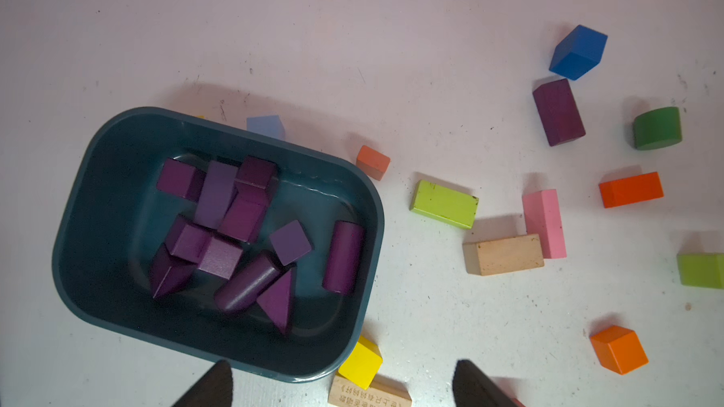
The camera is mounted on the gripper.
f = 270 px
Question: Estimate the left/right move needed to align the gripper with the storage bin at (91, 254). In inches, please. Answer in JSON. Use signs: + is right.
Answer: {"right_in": -8.4}

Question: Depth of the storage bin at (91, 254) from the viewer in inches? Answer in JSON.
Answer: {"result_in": 9.0}

